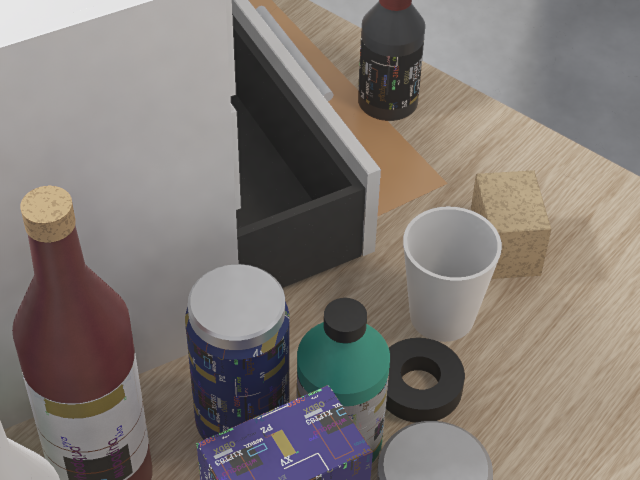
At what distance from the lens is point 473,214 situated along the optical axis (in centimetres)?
104.9

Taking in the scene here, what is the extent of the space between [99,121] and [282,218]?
23.4 cm

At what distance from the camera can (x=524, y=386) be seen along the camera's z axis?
1.053 meters

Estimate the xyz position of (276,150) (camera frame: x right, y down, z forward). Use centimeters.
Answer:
(-4.0, -8.2, 120.6)

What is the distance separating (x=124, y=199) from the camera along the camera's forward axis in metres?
0.905

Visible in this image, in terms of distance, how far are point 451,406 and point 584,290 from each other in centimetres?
17.7

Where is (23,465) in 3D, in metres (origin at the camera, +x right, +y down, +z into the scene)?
(-0.167, 0.127, 0.739)

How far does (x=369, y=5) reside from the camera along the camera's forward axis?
286.2 centimetres

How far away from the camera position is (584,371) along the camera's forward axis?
3.490 ft

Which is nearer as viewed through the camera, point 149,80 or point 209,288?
point 149,80

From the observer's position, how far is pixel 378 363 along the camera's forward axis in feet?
3.024

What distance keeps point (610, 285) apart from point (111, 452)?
1.515 feet

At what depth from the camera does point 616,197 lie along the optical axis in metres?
1.193

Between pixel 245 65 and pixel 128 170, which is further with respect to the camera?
pixel 245 65

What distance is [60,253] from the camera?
78.1 cm

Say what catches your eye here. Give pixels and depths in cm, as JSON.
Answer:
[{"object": "jar", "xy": [237, 347], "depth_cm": 90.1}, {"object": "box", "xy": [514, 220], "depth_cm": 108.9}]

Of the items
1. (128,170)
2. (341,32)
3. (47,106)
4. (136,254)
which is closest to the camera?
(47,106)

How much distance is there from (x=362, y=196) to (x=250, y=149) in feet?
0.578
